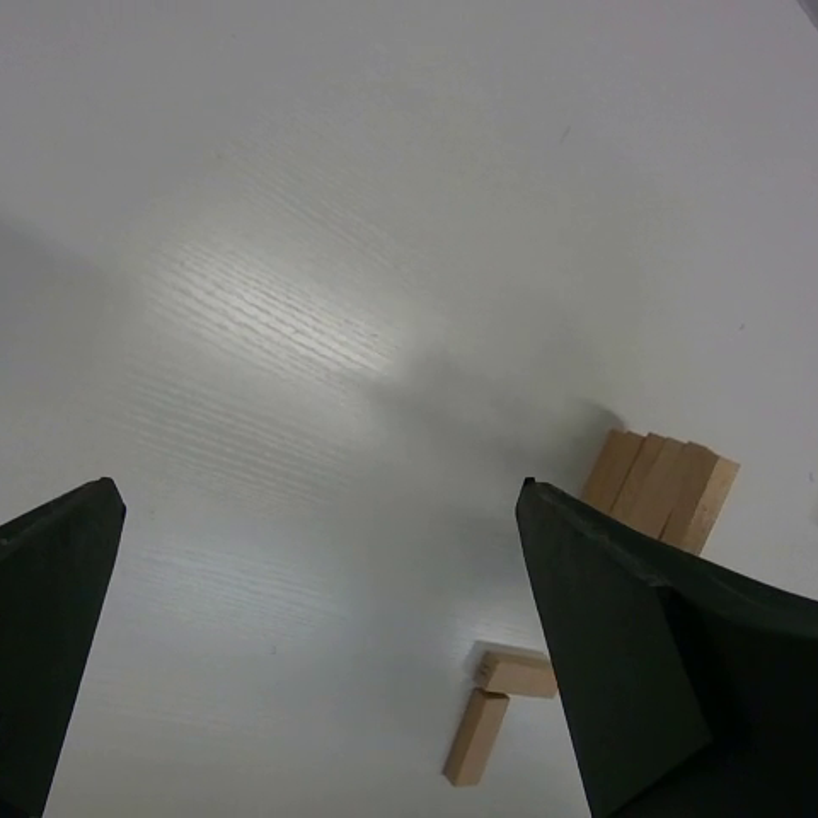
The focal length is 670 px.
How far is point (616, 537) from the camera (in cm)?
10.4
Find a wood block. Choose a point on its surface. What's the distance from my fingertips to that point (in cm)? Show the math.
Where the fingertips would meet: pixel (315, 493), depth: about 14.9 cm
Wood block: pixel (484, 711), depth: about 48.5 cm
Forward = object depth - fingertip depth = 48.5 - 14.9 = 33.6 cm
Right of the fingertips: about 10.8 cm
Down from the fingertips: about 20.2 cm
Distance = sqrt(forward^2 + right^2 + down^2) = sqrt(33.6^2 + 10.8^2 + 20.2^2) = 40.7 cm
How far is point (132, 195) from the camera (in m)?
0.303
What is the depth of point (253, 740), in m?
0.415
